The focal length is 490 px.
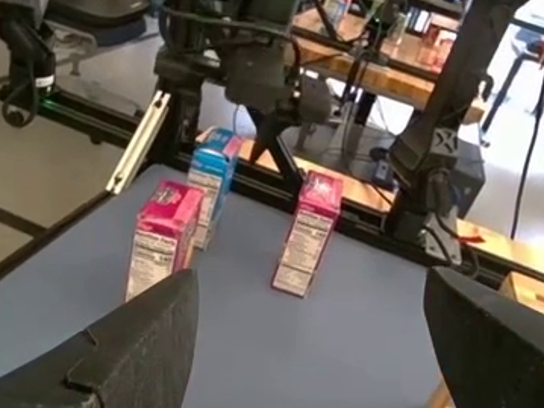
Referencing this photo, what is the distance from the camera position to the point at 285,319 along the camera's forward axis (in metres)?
0.52

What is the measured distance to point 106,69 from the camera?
9.533 ft

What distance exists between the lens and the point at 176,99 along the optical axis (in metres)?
0.68

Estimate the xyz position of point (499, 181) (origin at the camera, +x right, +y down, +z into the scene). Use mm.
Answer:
(1561, -157, 3359)

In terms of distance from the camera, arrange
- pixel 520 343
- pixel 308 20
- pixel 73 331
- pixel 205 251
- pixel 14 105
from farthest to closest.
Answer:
pixel 308 20
pixel 14 105
pixel 205 251
pixel 73 331
pixel 520 343

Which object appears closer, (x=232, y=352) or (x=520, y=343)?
(x=520, y=343)

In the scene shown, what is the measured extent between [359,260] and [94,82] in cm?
242.0

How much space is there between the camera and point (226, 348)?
0.46 metres

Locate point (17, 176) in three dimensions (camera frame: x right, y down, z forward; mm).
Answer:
(-1041, -112, 2022)

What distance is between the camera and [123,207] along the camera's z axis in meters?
0.61

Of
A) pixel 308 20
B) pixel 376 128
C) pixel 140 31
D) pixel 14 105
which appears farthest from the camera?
pixel 376 128

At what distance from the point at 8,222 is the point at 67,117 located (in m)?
1.22

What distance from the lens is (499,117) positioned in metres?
3.90

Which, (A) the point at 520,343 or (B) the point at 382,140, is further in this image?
(B) the point at 382,140

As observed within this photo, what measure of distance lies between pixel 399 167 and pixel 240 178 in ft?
0.73

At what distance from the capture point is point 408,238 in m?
0.68

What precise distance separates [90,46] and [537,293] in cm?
231.5

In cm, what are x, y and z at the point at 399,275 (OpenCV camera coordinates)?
(16.5, 9.2, 63.8)

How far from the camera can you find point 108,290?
483 millimetres

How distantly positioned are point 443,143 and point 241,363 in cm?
36.3

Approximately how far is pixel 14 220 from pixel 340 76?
1262 millimetres

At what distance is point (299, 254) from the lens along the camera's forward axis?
523 millimetres

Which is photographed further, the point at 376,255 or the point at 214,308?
the point at 376,255
